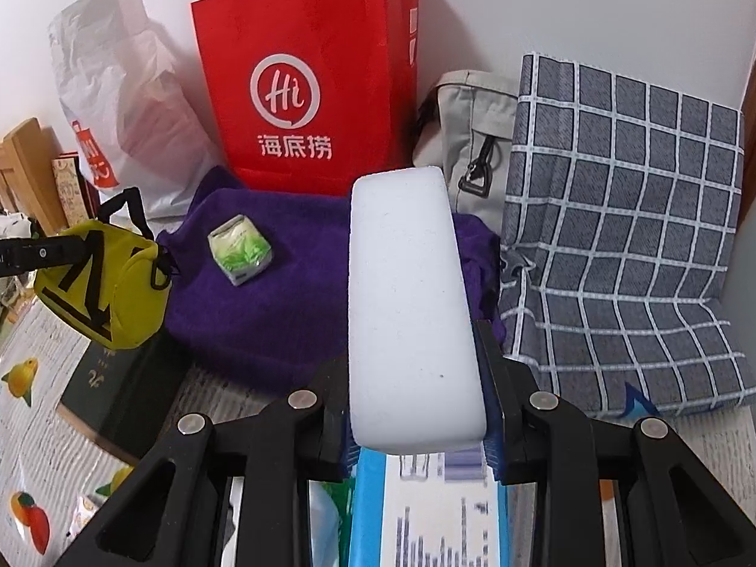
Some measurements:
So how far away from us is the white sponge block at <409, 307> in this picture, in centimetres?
9.1 cm.
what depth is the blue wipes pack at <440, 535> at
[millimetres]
151 mm.
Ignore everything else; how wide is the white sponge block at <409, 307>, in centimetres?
3.1 cm.
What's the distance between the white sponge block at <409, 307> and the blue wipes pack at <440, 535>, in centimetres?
15.6 cm.
